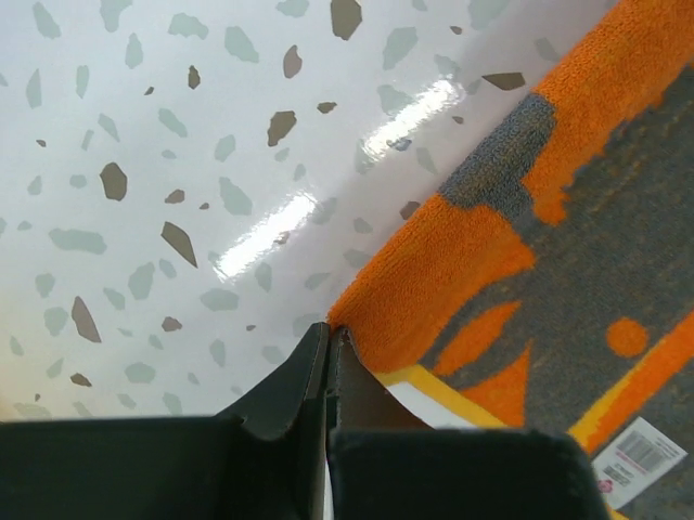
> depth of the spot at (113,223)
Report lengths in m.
0.218 m
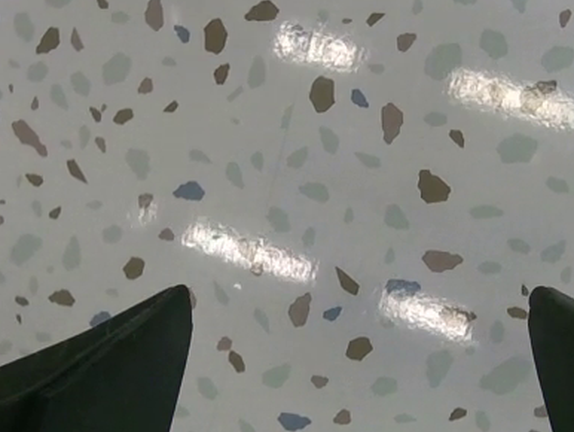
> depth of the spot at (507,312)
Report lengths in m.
0.291 m
